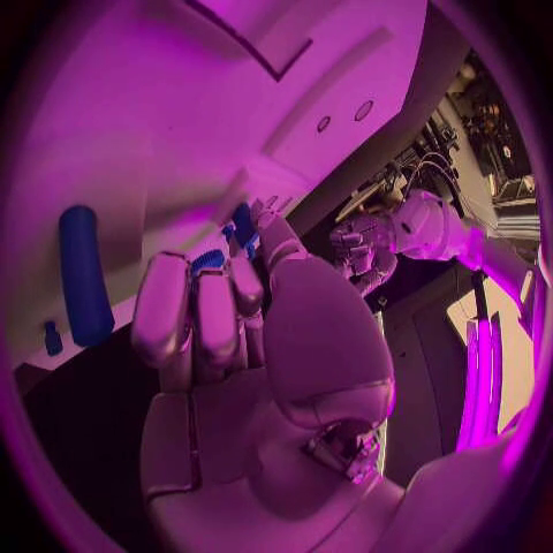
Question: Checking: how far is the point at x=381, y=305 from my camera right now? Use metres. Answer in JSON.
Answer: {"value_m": 2.451}

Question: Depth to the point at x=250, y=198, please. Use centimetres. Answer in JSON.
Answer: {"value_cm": 13.7}

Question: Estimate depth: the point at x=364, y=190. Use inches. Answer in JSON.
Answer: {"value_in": 51.6}

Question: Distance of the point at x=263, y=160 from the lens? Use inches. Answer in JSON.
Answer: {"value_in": 4.0}

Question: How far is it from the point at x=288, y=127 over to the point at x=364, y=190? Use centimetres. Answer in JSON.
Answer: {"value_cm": 164.8}

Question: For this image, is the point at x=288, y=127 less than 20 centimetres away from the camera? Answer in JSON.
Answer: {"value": true}

